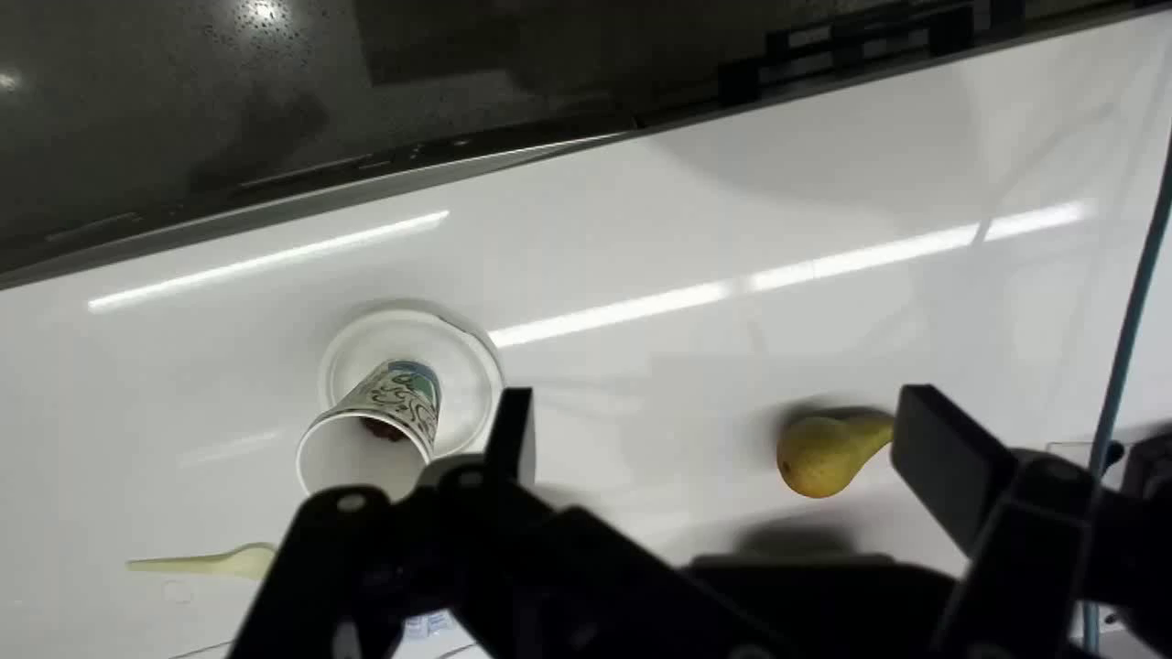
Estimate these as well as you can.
To move the cup seen at (368, 442) farther from the middle of the picture, which way would it have to go, right or left?
Answer: left
Turn this picture upside down. Is the pear seen at (828, 447) then on the right or left of the cup seen at (368, 442)?
Answer: left
